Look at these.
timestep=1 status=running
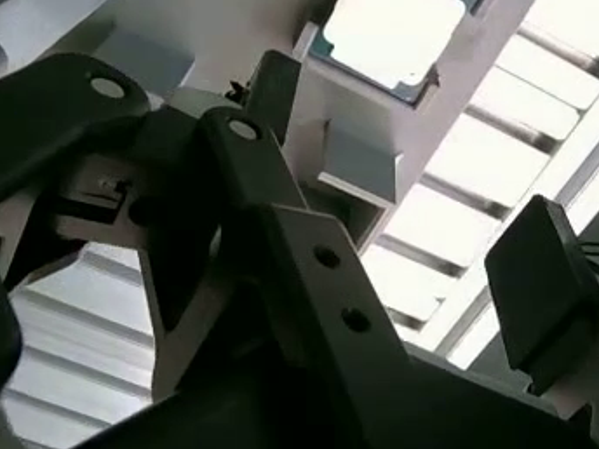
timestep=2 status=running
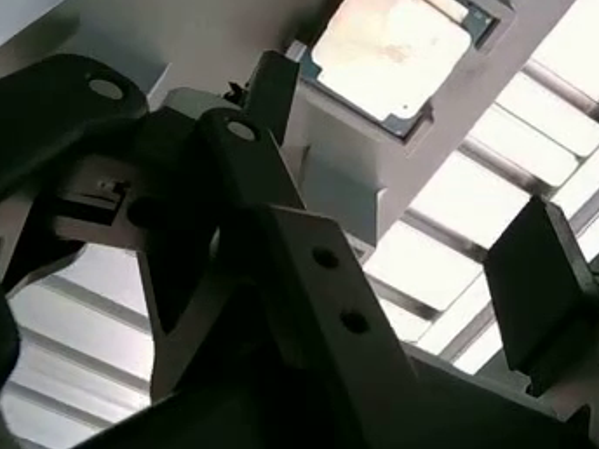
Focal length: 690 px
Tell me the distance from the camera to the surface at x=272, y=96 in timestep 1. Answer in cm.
The camera sees the surface at x=272, y=96 in timestep 1 at a depth of 13.1cm.
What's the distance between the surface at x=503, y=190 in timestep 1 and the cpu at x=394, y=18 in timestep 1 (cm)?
Measured point to point, the surface at x=503, y=190 in timestep 1 and the cpu at x=394, y=18 in timestep 1 are 10.5cm apart.
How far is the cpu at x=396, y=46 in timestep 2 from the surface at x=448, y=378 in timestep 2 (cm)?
Taking depth into account, the cpu at x=396, y=46 in timestep 2 and the surface at x=448, y=378 in timestep 2 are 16.1cm apart.
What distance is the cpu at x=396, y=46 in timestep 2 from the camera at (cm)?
The cpu at x=396, y=46 in timestep 2 lies at roughly 22.6cm from the camera.
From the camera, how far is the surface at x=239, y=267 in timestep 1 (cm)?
Relative to the camera, the surface at x=239, y=267 in timestep 1 sits at a depth of 9.3cm.
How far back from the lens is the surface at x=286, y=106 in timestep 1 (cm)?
From the lens, the surface at x=286, y=106 in timestep 1 is about 13.1cm away.
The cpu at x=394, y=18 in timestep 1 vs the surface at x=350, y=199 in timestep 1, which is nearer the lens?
Depth-wise, of the cpu at x=394, y=18 in timestep 1 and the surface at x=350, y=199 in timestep 1, the nearer is the cpu at x=394, y=18 in timestep 1.
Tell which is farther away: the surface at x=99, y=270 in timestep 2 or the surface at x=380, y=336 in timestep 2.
Out of the surface at x=99, y=270 in timestep 2 and the surface at x=380, y=336 in timestep 2, the one further from the camera is the surface at x=99, y=270 in timestep 2.
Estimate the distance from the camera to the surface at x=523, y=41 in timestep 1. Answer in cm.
The surface at x=523, y=41 in timestep 1 sits 27.1cm from the camera.
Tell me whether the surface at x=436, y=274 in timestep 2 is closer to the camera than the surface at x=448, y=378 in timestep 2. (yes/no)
No.
